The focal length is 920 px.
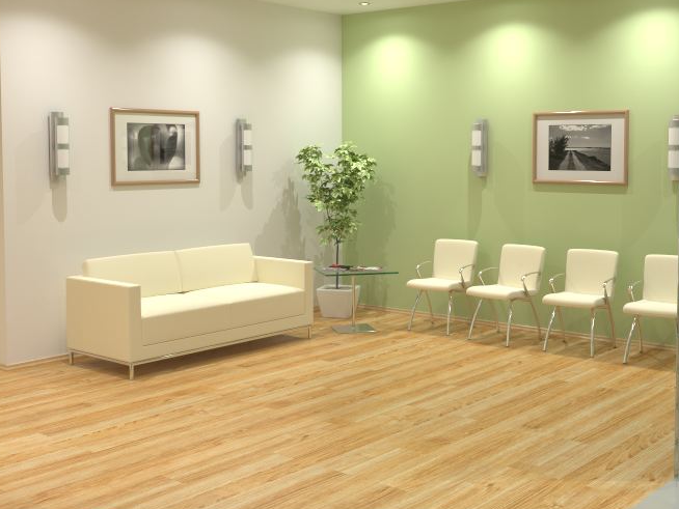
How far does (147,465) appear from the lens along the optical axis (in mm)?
5392

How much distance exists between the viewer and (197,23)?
890 centimetres

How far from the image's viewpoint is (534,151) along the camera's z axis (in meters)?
8.89

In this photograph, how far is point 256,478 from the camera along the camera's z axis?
203 inches

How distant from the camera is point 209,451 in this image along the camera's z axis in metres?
5.62

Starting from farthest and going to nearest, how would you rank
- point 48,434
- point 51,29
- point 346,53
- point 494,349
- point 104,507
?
point 346,53, point 494,349, point 51,29, point 48,434, point 104,507

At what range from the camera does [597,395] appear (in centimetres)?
673

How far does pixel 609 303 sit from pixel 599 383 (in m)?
1.63

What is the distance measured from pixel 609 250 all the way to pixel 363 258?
9.92 feet

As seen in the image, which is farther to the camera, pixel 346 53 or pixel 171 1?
pixel 346 53

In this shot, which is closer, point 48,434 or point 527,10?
point 48,434

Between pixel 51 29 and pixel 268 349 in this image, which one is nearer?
pixel 51 29

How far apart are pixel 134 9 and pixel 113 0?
225 mm

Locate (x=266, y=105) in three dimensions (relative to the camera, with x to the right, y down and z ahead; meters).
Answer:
(-0.77, -1.57, 9.66)

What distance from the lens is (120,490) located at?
5.01 m

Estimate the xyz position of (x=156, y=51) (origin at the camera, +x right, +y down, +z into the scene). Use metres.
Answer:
(-1.69, -1.89, 8.57)

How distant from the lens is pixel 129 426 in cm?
616

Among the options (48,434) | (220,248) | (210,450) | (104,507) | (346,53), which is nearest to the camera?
(104,507)

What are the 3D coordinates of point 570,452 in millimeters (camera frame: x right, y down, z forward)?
(1377, 1180, 5478)

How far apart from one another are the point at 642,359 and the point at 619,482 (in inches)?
122

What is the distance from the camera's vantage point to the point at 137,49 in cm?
842

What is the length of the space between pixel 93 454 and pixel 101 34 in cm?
405

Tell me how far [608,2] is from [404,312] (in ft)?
12.9
